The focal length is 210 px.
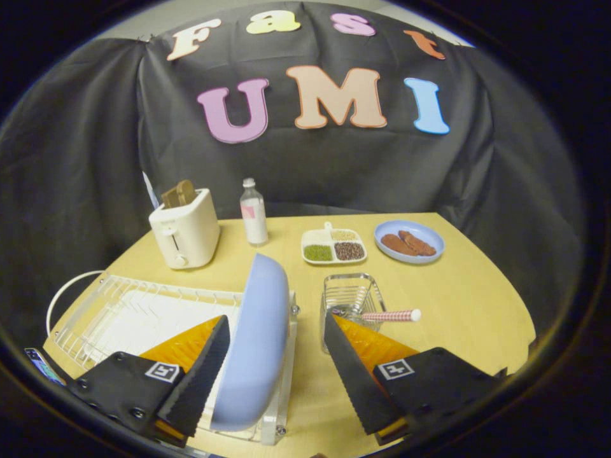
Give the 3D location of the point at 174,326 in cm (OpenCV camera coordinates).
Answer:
(-22.8, 19.8, 27.5)

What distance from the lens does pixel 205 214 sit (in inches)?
19.08

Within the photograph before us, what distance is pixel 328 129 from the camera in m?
0.729

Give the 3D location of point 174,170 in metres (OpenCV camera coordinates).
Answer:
(-0.586, -0.315, 0.781)

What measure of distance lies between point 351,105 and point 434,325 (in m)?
0.844

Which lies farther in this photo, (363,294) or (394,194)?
(394,194)

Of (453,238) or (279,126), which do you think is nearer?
(453,238)

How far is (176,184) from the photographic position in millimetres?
809

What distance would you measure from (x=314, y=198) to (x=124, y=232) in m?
0.844

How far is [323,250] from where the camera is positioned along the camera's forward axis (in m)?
0.497

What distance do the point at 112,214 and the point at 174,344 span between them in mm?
864

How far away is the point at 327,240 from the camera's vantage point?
1.777 feet

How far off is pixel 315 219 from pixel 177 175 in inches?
26.35

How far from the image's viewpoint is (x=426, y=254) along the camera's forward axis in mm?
454

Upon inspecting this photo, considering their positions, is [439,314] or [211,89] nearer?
[439,314]

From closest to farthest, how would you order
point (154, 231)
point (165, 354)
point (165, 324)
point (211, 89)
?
1. point (165, 354)
2. point (165, 324)
3. point (154, 231)
4. point (211, 89)

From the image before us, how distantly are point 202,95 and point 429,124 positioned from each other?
0.960 metres

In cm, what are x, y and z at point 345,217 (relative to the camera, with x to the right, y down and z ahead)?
(13.9, -4.7, 70.4)

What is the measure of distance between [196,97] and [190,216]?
0.706 meters

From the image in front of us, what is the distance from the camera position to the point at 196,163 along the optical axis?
0.777 m

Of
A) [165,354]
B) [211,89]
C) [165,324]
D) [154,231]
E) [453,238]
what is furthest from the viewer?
[211,89]

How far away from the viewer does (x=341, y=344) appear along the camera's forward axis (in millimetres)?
104

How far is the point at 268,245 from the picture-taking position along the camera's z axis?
0.549 metres
